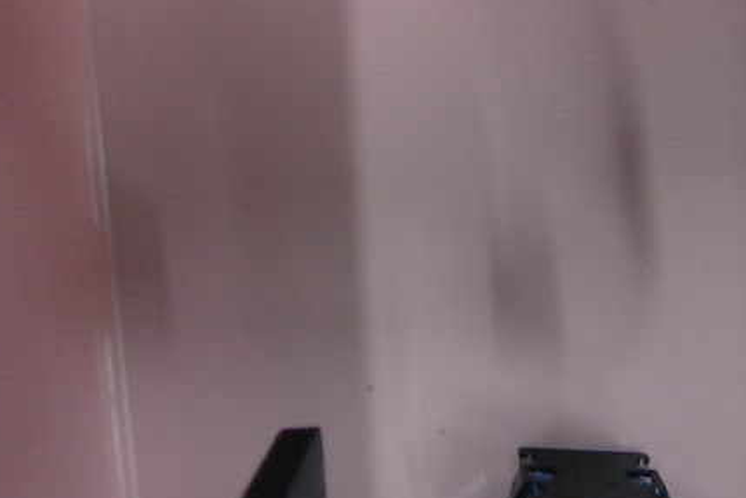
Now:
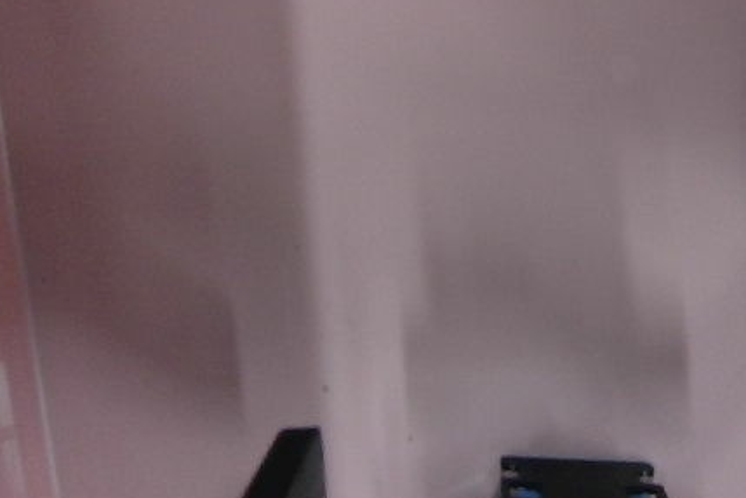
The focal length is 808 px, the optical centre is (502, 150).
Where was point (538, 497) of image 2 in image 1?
[552, 477]
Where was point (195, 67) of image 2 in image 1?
[268, 113]
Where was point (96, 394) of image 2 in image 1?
[173, 391]
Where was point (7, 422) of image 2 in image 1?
[99, 414]
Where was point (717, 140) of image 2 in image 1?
[703, 179]
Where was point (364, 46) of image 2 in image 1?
[409, 98]
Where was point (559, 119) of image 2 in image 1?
[571, 160]
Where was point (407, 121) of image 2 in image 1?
[444, 160]
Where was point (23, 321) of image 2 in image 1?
[114, 327]
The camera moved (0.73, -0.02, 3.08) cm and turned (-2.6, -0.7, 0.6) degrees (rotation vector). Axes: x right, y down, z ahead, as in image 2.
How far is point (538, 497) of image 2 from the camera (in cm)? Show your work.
Match in image 1: (552, 477)
Lens distortion: small
With the camera's turn undone = (552, 477) rotated by (2.6, 0.7, -0.6) degrees = (564, 435)
Disparity in y = 435 - 497 = -62 px
Pixels from centre = 435 - 150 = 285 px
Depth = (focal length * move down - pixels from centre * move ahead) / disparity = (808 * (-0.02) - 285 * 3.08) / (-62) = (-16.16 - 877.8) / (-62) = -893.96 / (-62) = 14.4 cm
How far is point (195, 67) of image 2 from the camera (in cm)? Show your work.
Match in image 1: (268, 113)
Lens distortion: small
With the camera's turn undone = (268, 113) rotated by (2.6, 0.7, -0.6) degrees = (277, 79)
Disparity in x = 277 - 195 = 82 px
Pixels from centre = 277 - 502 = -225 px
Depth = (focal length * move right - pixels from centre * move ahead) / disparity = (808 * 0.73 - (-225) * 3.08) / 82 = (589.84 - (-693)) / 82 = 1282.84 / 82 = 15.6 cm
